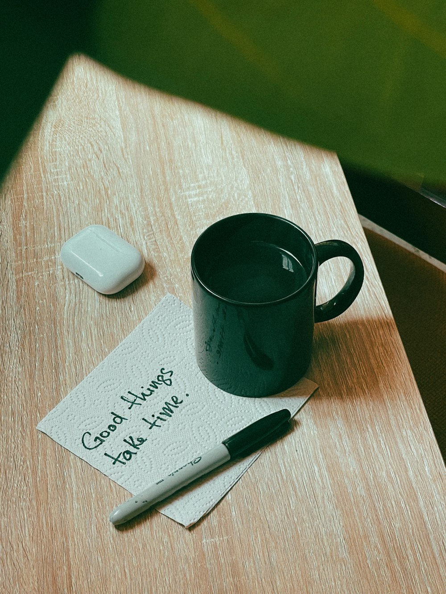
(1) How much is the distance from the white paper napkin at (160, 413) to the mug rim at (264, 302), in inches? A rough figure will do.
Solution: About 5 in
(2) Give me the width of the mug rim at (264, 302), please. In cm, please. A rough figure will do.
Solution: About 8 cm
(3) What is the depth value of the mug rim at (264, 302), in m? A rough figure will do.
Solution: About 0.50 m
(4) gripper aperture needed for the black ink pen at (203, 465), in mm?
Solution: About 12 mm
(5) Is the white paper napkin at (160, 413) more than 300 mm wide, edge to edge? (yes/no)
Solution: No
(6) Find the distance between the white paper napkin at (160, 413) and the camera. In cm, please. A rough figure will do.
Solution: About 57 cm
